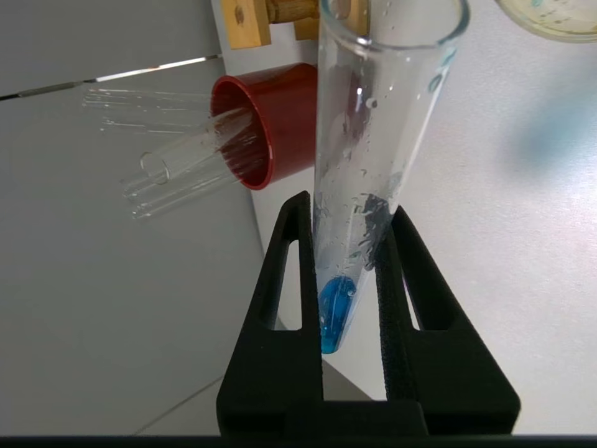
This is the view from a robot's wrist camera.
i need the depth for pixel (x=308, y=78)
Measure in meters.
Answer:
0.282 m
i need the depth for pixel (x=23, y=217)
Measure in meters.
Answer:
0.382 m
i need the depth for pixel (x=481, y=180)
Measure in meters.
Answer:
0.248 m
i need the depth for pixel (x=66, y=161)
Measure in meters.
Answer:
0.390 m
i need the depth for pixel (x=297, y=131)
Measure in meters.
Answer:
0.268 m
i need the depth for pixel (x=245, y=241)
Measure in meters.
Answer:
0.542 m
